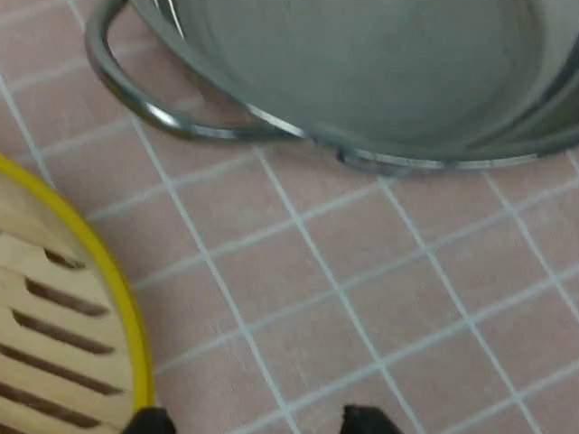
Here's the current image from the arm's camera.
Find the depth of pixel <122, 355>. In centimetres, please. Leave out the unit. 30.6
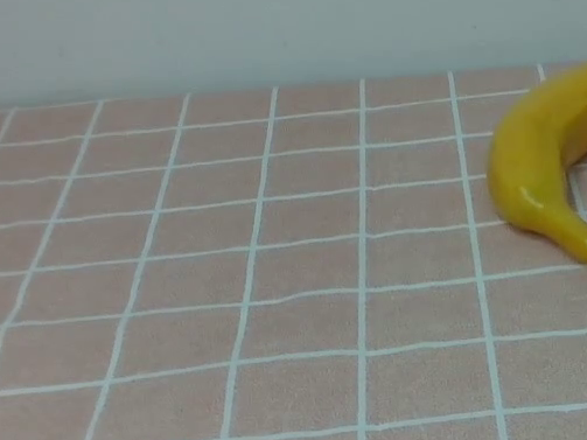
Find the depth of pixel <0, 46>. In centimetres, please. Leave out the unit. 60.3
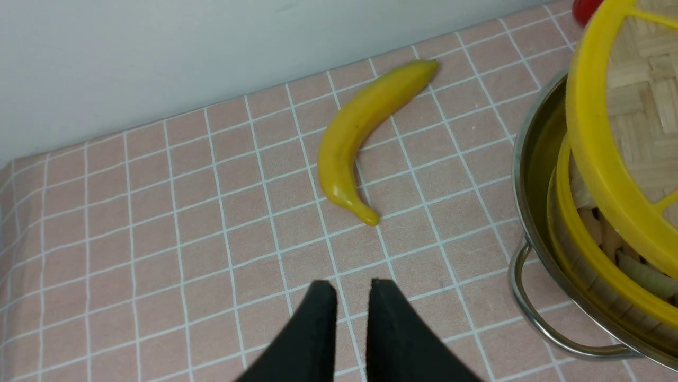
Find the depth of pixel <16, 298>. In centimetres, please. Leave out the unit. 47.3
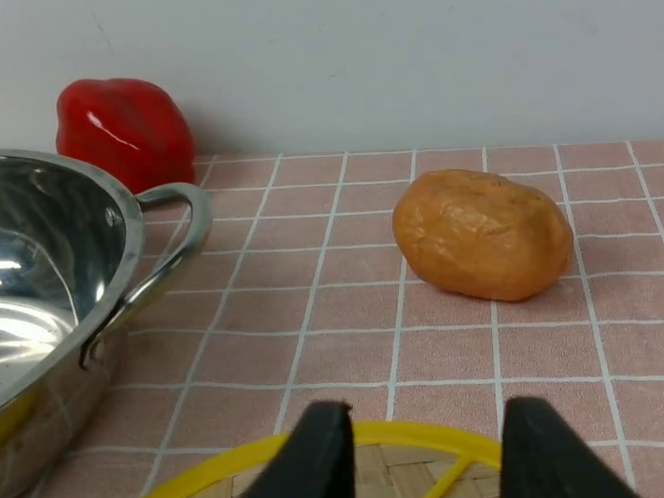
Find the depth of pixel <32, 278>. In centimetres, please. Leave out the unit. 45.3
